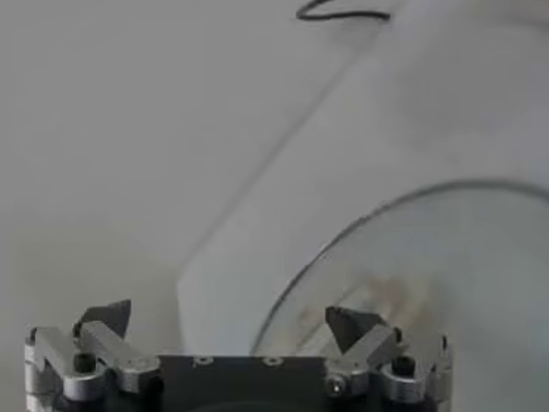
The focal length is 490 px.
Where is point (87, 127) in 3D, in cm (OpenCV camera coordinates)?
(-24.0, -10.1, 59.3)

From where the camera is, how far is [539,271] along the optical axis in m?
0.280

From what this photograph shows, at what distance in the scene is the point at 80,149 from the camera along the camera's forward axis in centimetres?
59.9

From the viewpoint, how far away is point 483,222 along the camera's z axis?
0.327 metres

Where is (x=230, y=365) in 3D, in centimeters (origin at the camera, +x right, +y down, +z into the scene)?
(-1.5, 5.4, 16.4)

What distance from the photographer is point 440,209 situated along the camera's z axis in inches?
14.25

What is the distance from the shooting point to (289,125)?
0.665 metres

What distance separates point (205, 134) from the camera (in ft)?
2.095

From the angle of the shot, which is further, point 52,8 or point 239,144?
point 239,144

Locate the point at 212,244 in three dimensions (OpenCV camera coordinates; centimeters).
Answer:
(-8.4, 5.2, 64.7)

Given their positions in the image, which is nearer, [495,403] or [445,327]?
[495,403]

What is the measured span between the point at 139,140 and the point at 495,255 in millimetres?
450

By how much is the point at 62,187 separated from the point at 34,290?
15.8 cm

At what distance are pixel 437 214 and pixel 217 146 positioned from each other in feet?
1.166

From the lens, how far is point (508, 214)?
1.042ft

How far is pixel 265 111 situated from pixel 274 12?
0.125m

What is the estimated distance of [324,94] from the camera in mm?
658

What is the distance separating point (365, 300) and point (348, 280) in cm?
9.2

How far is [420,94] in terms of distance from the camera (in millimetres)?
480

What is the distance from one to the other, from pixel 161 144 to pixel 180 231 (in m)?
0.126

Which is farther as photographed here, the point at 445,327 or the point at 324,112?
the point at 324,112

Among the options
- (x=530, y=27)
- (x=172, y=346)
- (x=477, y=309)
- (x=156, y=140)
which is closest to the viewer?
(x=477, y=309)

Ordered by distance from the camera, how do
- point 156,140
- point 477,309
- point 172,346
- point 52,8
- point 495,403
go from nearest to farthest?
point 495,403 → point 477,309 → point 52,8 → point 156,140 → point 172,346
